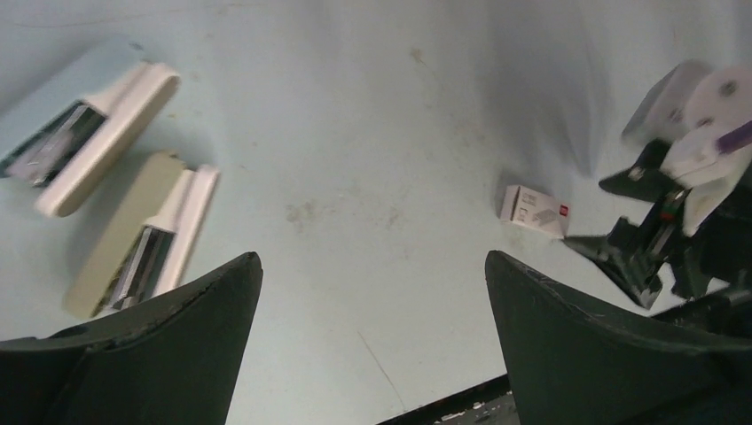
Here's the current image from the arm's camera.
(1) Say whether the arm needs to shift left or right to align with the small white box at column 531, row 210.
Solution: Right.
